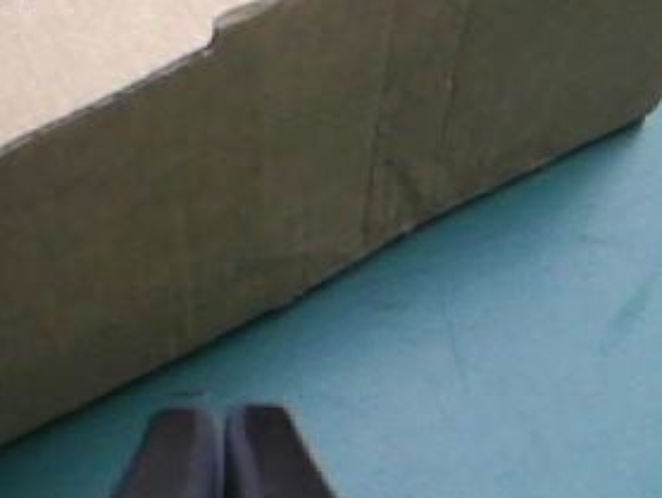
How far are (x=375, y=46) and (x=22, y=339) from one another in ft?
0.265

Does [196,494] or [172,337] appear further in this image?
[172,337]

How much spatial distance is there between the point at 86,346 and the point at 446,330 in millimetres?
78

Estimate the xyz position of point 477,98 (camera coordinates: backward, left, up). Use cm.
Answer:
(-23.1, -2.8, 2.9)

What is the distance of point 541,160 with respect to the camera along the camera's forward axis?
0.271 metres

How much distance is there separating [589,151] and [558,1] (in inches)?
2.55

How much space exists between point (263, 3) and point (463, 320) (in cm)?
10.7

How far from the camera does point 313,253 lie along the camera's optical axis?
244 mm

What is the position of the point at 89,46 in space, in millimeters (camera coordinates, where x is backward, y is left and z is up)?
(-281, 59, 49)

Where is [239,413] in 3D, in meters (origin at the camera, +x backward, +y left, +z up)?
(-0.115, 0.009, -0.016)

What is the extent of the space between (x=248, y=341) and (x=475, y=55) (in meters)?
0.078

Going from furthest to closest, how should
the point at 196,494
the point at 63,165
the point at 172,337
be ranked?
the point at 172,337 → the point at 63,165 → the point at 196,494

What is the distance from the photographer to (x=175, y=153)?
0.611 feet

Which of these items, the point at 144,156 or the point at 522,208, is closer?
the point at 144,156

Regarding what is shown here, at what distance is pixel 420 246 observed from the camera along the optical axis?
0.263m

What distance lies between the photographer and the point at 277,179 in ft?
0.695

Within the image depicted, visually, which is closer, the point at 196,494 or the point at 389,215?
the point at 196,494

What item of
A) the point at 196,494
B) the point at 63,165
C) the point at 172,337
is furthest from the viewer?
the point at 172,337

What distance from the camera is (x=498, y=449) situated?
24.6 centimetres

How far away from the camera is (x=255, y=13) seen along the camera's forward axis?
0.171 metres

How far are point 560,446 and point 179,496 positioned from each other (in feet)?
0.534

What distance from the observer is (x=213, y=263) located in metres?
0.223

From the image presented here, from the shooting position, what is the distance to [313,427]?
0.804 ft
